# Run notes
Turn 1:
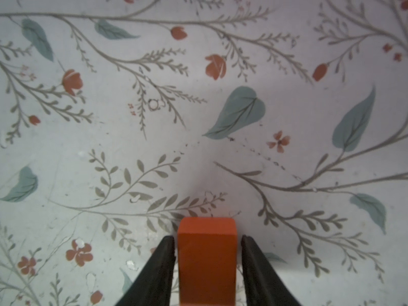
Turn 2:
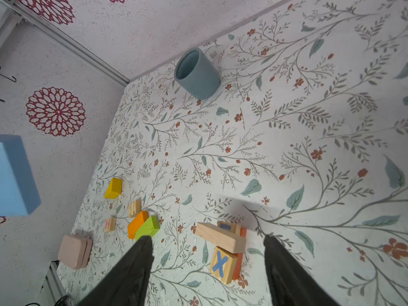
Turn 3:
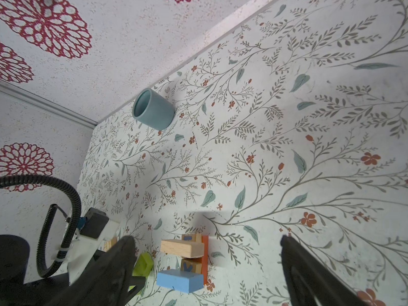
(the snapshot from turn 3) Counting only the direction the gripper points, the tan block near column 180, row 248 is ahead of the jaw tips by eighty-five millimetres.
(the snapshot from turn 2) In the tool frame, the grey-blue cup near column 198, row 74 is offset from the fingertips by sixteen millimetres left, fifty-nine millimetres up and two hundred ninety-eight millimetres forward.
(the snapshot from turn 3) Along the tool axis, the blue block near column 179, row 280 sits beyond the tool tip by fifty-nine millimetres.
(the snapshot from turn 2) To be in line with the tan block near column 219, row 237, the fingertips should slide fifteen millimetres right.
